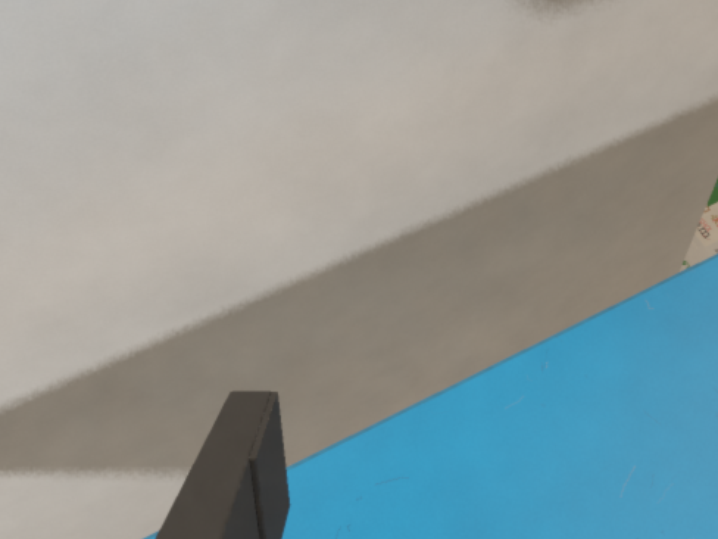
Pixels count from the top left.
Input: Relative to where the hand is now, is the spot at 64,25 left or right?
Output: I'm going with left.
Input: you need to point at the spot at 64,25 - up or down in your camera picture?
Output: Direction: up.
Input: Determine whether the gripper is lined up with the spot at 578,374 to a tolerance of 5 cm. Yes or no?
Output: No.
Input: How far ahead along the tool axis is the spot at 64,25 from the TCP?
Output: Approximately 14.2 cm.
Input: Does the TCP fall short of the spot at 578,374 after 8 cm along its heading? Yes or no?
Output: Yes.
